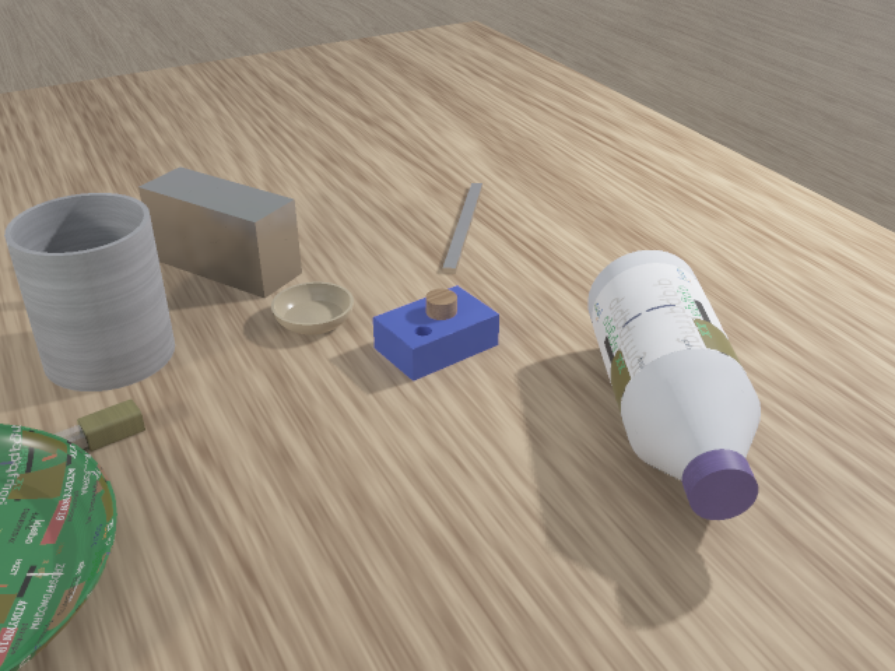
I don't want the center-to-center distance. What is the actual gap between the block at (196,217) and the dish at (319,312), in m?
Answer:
0.019
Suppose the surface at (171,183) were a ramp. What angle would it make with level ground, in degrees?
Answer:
0
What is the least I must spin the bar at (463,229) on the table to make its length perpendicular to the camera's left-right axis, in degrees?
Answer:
10
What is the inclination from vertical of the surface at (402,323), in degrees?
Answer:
90
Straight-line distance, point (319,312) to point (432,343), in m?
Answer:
0.094
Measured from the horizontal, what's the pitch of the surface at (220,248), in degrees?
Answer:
90
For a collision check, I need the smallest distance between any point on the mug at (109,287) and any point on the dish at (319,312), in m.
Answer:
0.059
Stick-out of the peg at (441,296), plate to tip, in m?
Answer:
0.010
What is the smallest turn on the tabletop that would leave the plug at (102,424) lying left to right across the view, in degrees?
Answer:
36
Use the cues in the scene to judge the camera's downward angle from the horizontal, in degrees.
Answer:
34
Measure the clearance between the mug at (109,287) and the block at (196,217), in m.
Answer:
0.033
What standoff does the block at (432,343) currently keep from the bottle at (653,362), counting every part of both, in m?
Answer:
0.051
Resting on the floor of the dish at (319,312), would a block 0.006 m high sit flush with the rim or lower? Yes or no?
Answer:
yes
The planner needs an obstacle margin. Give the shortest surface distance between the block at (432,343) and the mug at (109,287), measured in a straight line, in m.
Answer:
0.118
